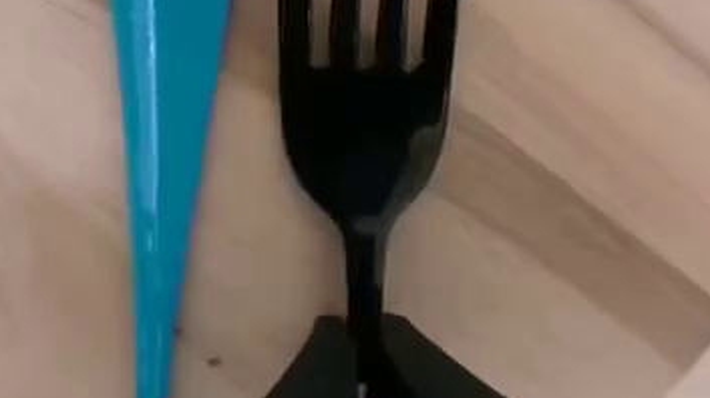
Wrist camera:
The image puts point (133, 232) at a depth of 92 mm.
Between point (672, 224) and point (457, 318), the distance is 36 mm.
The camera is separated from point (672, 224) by 102 mm.
